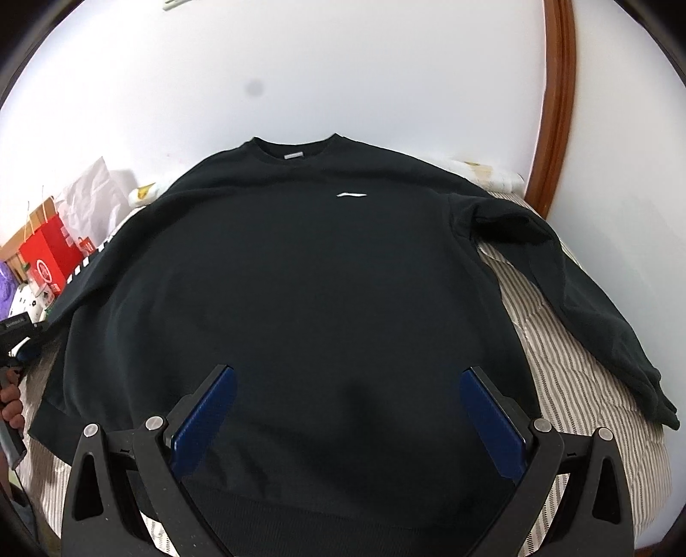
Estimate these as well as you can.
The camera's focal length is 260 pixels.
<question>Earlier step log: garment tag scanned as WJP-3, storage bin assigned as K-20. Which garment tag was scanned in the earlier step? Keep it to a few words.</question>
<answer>Tag WJP-3</answer>
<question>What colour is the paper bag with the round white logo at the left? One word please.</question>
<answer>Red</answer>
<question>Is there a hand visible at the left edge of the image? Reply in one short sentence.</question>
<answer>Yes, part of a hand is visible at the left edge.</answer>
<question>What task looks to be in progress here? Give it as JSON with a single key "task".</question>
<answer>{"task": "handling or folding a garment laid out on a bed"}</answer>
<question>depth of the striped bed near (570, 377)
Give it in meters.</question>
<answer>Approximately 0.169 m</answer>
